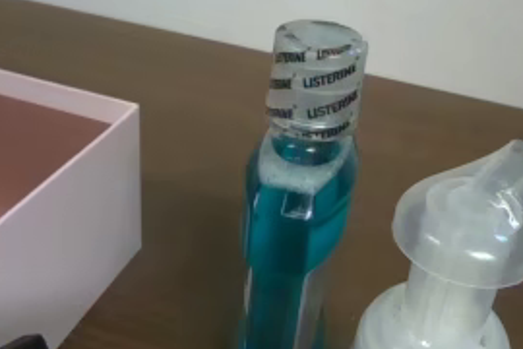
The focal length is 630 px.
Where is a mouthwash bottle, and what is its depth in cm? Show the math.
Location: (305, 159)
Edges: (244, 225), (337, 242)
Apparent size = sqrt((337 - 244)^2 + (242 - 225)^2) = 95 px
True size ≈ 3.2 cm
Distance = focal length * true size / apparent size = 630 * 3.2 / 95 = 21.2 cm
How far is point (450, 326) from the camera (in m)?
0.156
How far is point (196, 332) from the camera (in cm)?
31.3
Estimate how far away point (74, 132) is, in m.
0.328
